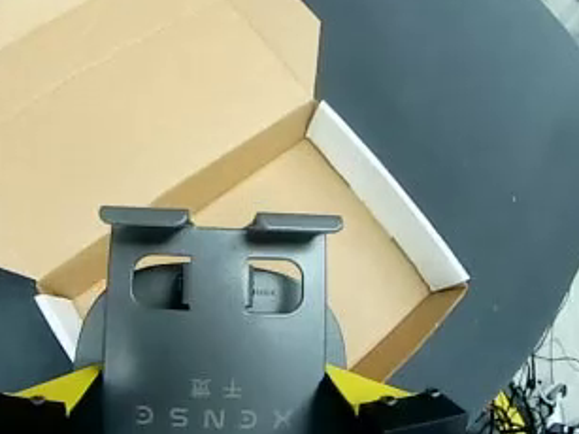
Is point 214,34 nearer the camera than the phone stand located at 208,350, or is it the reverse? Going with the phone stand located at 208,350.
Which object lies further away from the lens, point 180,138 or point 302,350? Point 180,138, by depth.
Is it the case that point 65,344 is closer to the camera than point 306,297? No
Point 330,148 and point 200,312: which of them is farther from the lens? Farther: point 330,148
